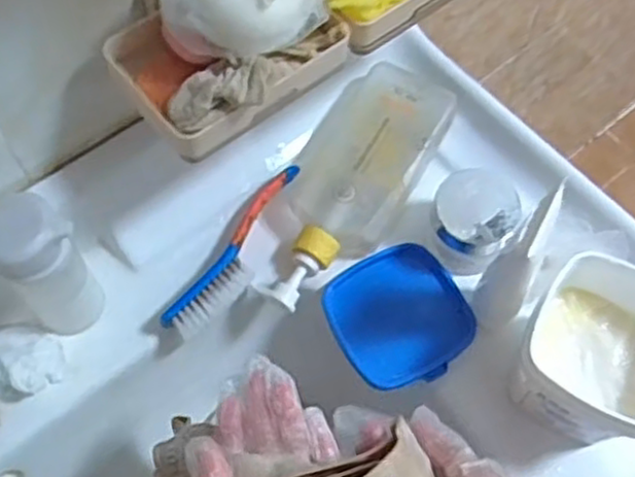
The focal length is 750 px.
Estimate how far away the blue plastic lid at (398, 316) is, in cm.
54.4
